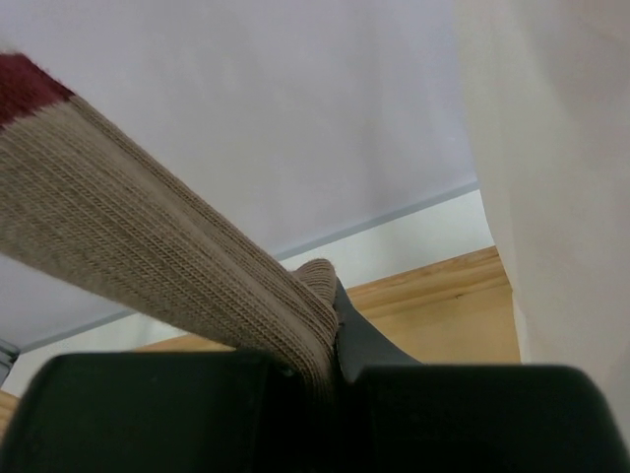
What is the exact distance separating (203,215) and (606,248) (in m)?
0.167

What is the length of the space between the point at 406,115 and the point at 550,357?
0.339 metres

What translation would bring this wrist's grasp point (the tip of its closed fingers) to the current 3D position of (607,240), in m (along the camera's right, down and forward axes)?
(0.120, -0.018, 0.010)

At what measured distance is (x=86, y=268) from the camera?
0.225ft

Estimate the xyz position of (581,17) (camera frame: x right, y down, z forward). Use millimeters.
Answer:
(91, -76, 132)

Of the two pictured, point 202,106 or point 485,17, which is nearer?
point 485,17

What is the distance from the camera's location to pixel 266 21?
40.7 centimetres

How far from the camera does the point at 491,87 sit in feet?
0.679

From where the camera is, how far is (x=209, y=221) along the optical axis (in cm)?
7.8

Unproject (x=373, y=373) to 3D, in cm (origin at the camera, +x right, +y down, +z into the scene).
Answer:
(0.5, 1.2, 3.4)

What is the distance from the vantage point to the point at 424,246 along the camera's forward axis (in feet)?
1.608

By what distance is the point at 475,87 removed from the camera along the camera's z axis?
0.225 metres

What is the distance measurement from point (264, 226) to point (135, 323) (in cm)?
27.2

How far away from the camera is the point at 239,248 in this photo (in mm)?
81

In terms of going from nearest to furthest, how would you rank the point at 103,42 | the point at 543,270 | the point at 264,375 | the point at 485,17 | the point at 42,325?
the point at 264,375, the point at 485,17, the point at 543,270, the point at 103,42, the point at 42,325

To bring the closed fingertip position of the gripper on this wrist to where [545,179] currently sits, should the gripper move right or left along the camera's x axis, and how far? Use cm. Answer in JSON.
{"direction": "right", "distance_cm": 11.2}

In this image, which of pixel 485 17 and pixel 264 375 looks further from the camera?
pixel 485 17

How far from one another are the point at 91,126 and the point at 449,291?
39.1 centimetres

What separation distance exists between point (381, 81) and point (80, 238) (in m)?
0.445

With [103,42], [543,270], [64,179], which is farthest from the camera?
[103,42]

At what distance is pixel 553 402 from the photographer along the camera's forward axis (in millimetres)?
31

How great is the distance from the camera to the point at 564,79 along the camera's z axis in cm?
15.2

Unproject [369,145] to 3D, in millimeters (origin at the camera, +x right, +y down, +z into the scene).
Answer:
(65, -121, 508)

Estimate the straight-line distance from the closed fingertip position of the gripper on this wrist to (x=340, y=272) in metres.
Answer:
0.373

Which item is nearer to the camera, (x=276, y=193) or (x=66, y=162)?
(x=66, y=162)

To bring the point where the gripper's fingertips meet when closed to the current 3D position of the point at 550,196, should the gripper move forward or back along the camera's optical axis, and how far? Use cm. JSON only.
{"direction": "forward", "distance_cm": 4.1}

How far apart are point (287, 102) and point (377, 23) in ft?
0.437
